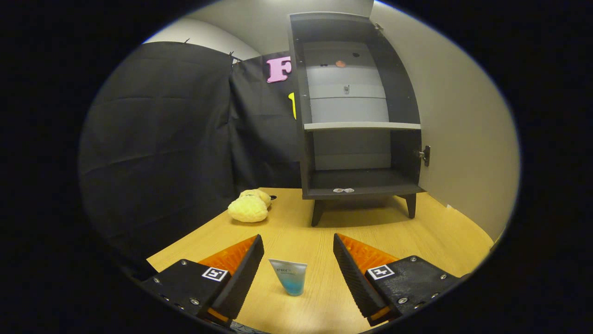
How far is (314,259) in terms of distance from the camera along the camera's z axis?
0.901 feet

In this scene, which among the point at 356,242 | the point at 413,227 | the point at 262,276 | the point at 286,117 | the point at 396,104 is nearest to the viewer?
the point at 356,242

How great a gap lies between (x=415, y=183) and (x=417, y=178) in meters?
0.02

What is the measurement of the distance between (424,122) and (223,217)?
698mm

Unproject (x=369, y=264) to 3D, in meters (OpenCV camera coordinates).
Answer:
(0.051, 0.077, 0.084)

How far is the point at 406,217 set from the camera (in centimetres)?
36.7

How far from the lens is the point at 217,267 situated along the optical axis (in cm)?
7.8

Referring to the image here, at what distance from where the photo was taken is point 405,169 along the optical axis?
422mm

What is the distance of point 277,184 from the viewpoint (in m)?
0.90

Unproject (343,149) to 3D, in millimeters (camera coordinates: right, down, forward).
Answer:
(174, -107, 581)

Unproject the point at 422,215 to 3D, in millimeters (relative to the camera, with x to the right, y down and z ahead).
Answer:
(393, 156, 350)

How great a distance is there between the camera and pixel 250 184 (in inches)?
37.24

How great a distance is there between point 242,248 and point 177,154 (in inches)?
31.79

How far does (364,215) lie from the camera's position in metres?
0.43

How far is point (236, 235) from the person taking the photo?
0.36 metres

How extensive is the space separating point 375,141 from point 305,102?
33.5 cm

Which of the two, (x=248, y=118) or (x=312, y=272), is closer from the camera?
(x=312, y=272)

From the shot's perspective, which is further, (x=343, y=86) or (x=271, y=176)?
(x=271, y=176)

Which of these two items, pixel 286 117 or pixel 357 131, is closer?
pixel 357 131

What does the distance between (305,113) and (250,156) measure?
65.1 centimetres

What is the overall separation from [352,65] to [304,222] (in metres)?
0.77

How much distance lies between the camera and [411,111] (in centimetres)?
33.8

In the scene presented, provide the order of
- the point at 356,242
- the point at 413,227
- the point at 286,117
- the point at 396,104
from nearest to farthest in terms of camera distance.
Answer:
1. the point at 356,242
2. the point at 413,227
3. the point at 396,104
4. the point at 286,117
